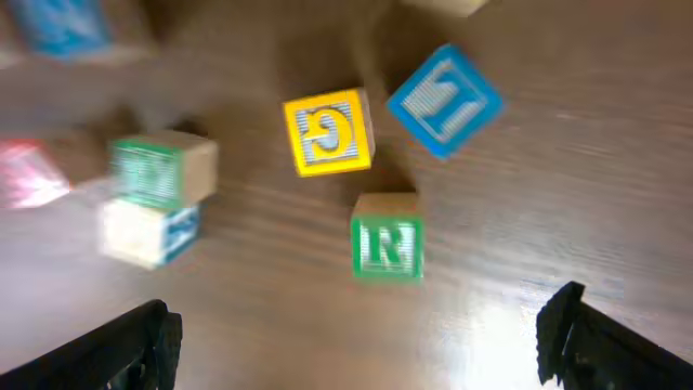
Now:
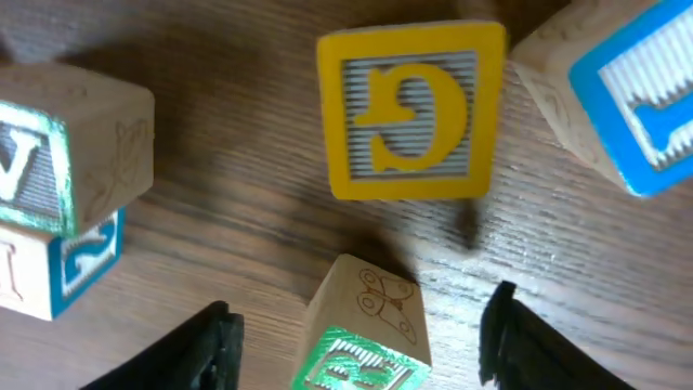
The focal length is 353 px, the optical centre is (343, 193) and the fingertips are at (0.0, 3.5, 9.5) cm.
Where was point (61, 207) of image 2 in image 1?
[175, 193]
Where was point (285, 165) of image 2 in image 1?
[285, 174]
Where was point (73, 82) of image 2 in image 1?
[178, 137]
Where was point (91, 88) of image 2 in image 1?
[186, 139]
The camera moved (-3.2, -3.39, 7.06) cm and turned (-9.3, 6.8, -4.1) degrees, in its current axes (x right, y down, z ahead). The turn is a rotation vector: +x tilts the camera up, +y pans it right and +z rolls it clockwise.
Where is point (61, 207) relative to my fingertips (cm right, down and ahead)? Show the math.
Match in image 1: (175, 193)
Lens distortion: small
Without the rotation = (175, 193) rotated by (9.3, -6.8, 4.1) degrees = (119, 118)
Shift in y = 118 - 207 = -89 px
Pixels from centre = 118 - 193 = -75 px
Depth = (focal length * move down - pixels from centre * move ahead) / shift = (353 * (-3.39) - (-75) * 7.06) / (-89) = (-1196.67 - (-529.5)) / (-89) = -667.17 / (-89) = 7.5 cm
Right of the camera = (x - centre x) * depth / focal length = (61 - 343) * 7.5 / 353 = -6.0 cm
Down from the camera = (y - centre y) * depth / focal length = (207 - 193) * 7.5 / 353 = 0.3 cm
Offset = (right, down, depth) - fingertips = (-6.0, 0.3, 7.5) - (0.0, 3.5, 9.5) = (-6.0, -3.2, -2.0) cm
Between the fingers? no
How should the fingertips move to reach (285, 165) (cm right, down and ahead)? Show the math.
Match in image 1: (285, 174)
Lens distortion: small
Without the rotation = (285, 174) rotated by (9.3, -6.8, 4.1) degrees = (243, 108)
Shift in y = 108 - 165 = -57 px
Pixels from centre = 108 - 193 = -85 px
Depth = (focal length * move down - pixels from centre * move ahead) / shift = (353 * (-3.39) - (-85) * 7.06) / (-57) = (-1196.67 - (-600.1)) / (-57) = -596.57 / (-57) = 10.5 cm
Right of the camera = (x - centre x) * depth / focal length = (285 - 343) * 10.5 / 353 = -1.7 cm
Down from the camera = (y - centre y) * depth / focal length = (165 - 193) * 10.5 / 353 = -0.8 cm
Offset = (right, down, depth) - fingertips = (-1.7, -0.8, 10.5) - (0.0, 3.5, 9.5) = (-1.7, -4.3, 1.0) cm
Between the fingers? no
